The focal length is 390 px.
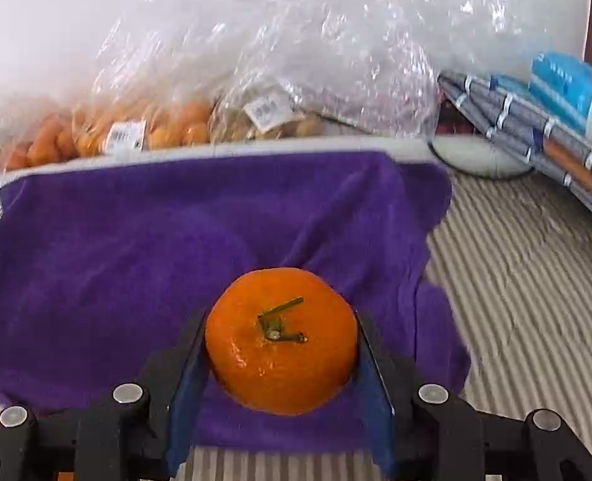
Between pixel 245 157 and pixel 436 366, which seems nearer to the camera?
pixel 436 366

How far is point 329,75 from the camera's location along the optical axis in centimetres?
33.0

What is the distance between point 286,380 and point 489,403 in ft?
0.489

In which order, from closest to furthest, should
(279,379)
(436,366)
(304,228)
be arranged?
(279,379) → (436,366) → (304,228)

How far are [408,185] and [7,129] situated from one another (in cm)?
42.3

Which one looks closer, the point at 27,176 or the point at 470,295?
the point at 470,295

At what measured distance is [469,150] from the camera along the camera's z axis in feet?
1.016

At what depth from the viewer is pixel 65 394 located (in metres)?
0.162

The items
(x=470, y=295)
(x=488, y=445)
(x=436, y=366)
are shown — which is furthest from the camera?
(x=470, y=295)

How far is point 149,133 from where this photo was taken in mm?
361

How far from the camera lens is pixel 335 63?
33.6 cm

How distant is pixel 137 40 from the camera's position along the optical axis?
14.75 inches

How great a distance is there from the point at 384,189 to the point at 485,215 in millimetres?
91

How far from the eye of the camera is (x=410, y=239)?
226mm

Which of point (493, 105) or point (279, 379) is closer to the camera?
point (279, 379)

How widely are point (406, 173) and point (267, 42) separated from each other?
19.8 centimetres

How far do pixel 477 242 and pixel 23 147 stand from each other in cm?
47.2

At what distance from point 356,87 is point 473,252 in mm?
171

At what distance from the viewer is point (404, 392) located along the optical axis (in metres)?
0.079

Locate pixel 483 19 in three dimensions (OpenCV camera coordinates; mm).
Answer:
(229, -260, 376)

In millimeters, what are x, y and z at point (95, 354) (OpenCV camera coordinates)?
(-124, 73, 214)

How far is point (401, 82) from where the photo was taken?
0.300 m

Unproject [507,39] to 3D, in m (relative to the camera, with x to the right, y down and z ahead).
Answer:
(0.270, -0.248, 0.393)
